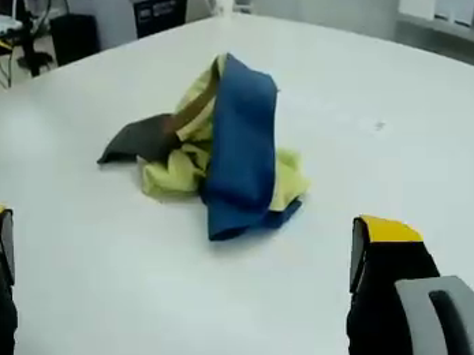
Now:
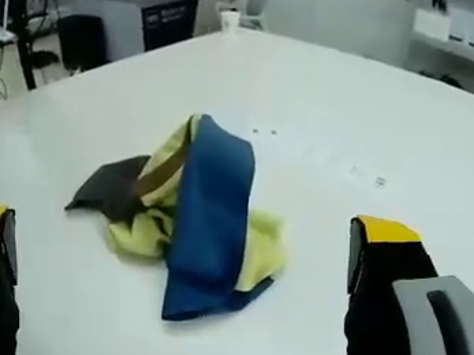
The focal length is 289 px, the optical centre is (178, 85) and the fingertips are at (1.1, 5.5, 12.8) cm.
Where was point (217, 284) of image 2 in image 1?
[254, 205]
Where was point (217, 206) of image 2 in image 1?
[247, 131]
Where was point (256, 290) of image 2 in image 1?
[287, 210]
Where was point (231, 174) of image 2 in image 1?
[257, 101]
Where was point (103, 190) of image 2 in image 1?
[133, 142]
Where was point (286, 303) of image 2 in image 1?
[315, 223]
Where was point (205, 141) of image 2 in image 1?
[232, 75]
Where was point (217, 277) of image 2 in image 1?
[253, 197]
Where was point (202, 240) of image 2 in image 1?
[237, 163]
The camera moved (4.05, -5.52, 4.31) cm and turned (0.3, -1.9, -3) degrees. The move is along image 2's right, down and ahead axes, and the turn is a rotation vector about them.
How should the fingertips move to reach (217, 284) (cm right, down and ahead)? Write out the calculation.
In image 1: (254, 205)
Lens distortion: too large to triangulate
Estimated depth: about 20.8 cm
Right of the camera: about 3.4 cm
Down from the camera: about 17.5 cm
From the fingertips = (right, down, depth) - fingertips = (3.4, 17.5, 20.8) - (1.1, 5.5, 12.8) = (2.3, 12.0, 8.0) cm
Between the fingers? no
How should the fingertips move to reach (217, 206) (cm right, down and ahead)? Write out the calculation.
In image 1: (247, 131)
Lens distortion: too large to triangulate
Estimated depth: about 22.5 cm
Right of the camera: about 3.3 cm
Down from the camera: about 10.2 cm
From the fingertips = (right, down, depth) - fingertips = (3.3, 10.2, 22.5) - (1.1, 5.5, 12.8) = (2.2, 4.7, 9.7) cm
Between the fingers? no
